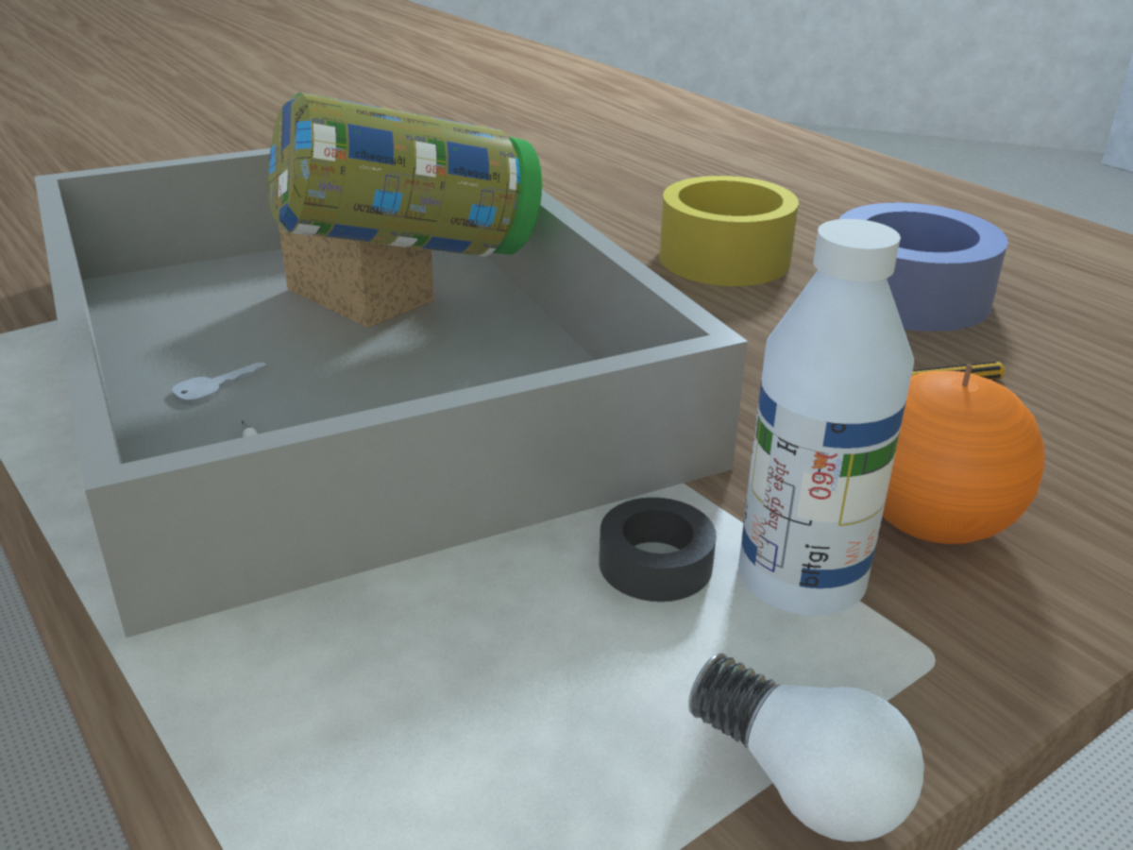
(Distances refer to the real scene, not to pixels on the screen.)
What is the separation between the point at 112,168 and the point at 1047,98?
3.38 m

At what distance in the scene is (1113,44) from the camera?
3268 millimetres

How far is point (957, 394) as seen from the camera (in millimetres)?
468

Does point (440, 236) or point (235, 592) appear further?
point (440, 236)

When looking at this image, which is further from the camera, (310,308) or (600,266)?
(310,308)

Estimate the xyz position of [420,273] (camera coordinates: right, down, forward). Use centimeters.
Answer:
(-9.6, -10.0, 69.5)

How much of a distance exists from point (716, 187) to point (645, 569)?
43.1 cm

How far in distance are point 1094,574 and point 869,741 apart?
0.21 metres

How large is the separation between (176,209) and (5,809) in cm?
84.8

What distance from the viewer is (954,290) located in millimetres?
677

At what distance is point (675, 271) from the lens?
765mm

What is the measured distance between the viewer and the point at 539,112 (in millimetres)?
1127

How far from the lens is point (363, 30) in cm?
147.4

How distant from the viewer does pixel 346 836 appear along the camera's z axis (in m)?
0.36

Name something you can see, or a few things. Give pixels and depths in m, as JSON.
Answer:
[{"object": "key", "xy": [211, 386], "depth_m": 0.604}]

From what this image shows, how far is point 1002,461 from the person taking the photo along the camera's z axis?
17.87 inches

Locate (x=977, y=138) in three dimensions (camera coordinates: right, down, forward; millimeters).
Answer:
(1376, -959, 3526)

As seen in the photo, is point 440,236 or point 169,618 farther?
point 440,236
